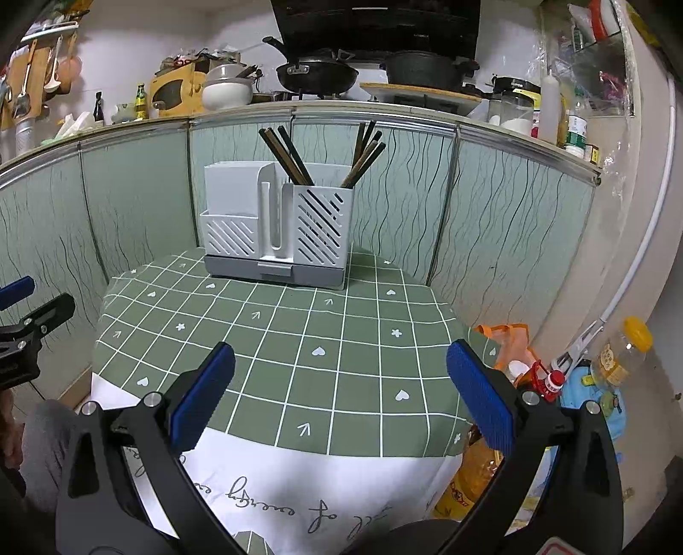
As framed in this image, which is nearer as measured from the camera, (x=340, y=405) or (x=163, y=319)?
(x=340, y=405)

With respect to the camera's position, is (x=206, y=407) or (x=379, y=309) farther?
(x=379, y=309)

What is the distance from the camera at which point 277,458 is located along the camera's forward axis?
186 mm

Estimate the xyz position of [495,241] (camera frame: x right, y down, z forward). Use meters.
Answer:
(0.416, -0.083, 0.604)

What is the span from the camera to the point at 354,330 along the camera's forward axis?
0.34 metres

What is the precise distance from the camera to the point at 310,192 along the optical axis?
343 mm

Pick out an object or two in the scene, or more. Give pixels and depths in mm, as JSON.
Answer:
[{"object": "holder", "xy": [278, 226], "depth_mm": 381}]

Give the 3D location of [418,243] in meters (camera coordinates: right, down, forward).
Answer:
(0.218, -0.083, 0.698)

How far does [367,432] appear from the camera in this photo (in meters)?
0.22

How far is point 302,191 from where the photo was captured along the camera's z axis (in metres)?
0.34

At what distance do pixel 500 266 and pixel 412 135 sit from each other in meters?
0.42

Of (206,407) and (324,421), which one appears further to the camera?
(324,421)

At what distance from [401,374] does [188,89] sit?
133.7cm

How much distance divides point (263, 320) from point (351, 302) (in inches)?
5.26

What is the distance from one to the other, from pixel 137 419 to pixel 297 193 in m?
0.33

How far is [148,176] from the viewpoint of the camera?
2.198 ft

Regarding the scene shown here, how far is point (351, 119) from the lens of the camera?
1.968 feet

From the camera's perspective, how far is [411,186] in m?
0.63
